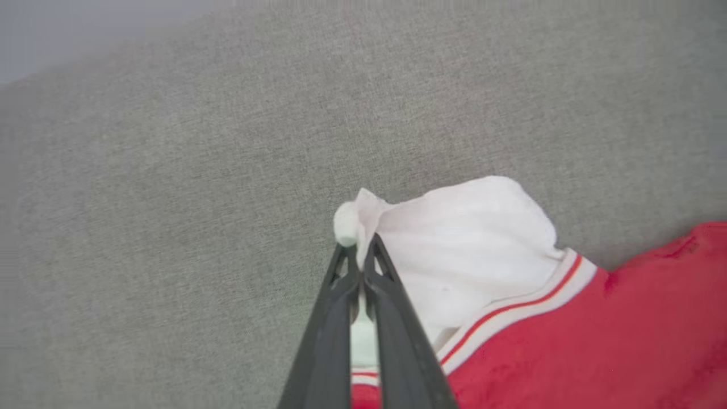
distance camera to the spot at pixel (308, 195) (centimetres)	18
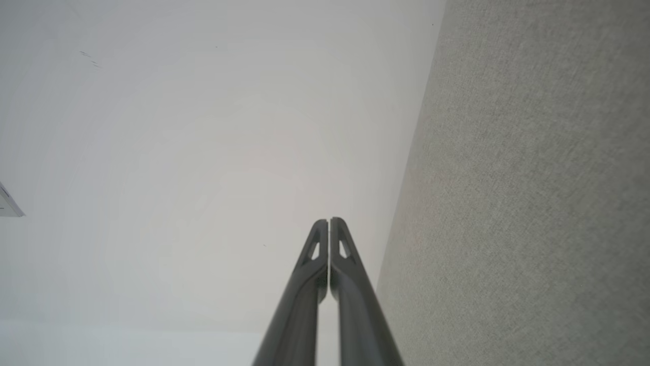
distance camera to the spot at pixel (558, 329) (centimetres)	14
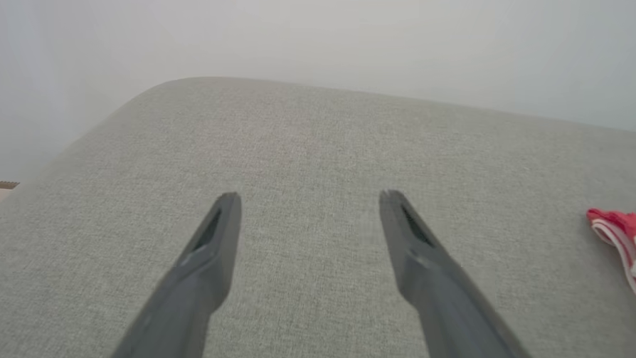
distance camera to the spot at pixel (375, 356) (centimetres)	20
